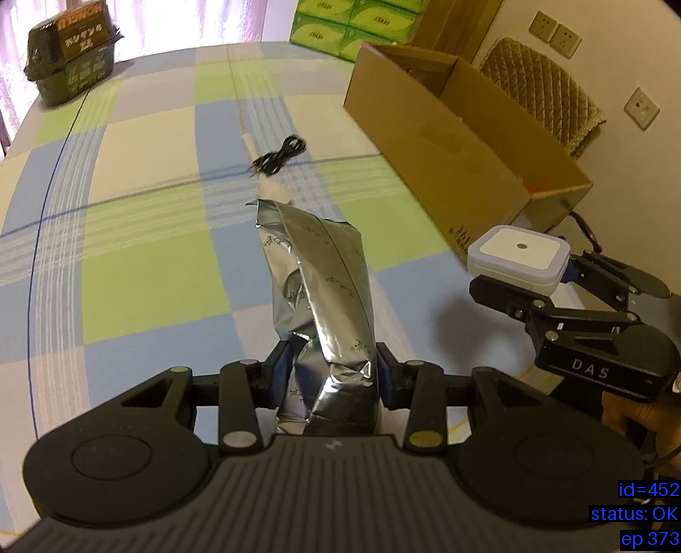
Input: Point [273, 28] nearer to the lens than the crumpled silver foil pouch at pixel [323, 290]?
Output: No.
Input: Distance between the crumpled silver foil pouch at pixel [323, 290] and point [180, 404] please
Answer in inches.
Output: 3 in
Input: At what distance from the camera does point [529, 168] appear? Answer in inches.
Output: Close to 16 in.
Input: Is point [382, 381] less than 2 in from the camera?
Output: No.
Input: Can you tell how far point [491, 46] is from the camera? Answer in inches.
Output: It's 30 in away.
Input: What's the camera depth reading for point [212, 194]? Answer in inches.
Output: It's 13 in away.
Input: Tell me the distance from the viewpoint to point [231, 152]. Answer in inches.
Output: Close to 14 in.
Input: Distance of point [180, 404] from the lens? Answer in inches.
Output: It's 3 in away.
